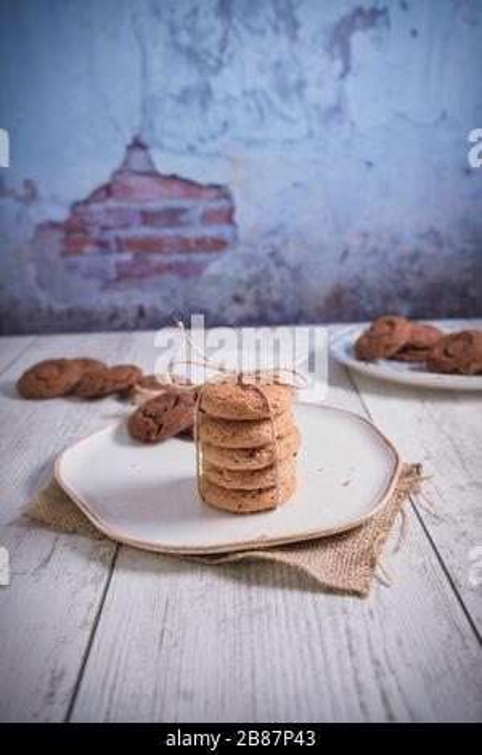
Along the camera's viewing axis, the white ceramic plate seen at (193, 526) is 24.6 inches out.
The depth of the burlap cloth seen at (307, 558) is 23.5 inches.
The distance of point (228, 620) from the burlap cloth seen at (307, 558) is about 2.5 inches.
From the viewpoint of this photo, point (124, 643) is 21.8 inches away.
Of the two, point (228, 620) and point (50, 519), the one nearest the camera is point (228, 620).
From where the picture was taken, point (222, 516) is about 25.1 inches away.
